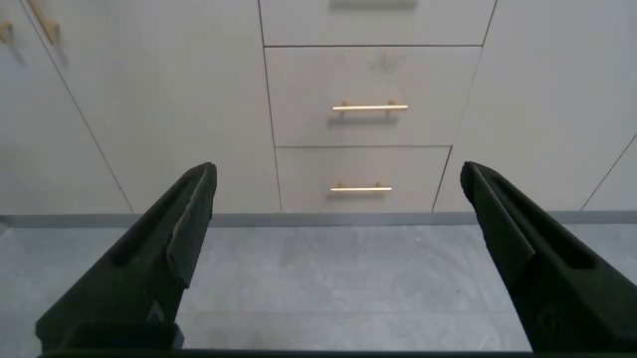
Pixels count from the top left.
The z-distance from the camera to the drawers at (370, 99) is 0.661m.
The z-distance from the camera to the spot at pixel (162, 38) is 0.583m.
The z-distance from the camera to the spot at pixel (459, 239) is 0.845m.
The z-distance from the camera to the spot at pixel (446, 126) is 0.704m.
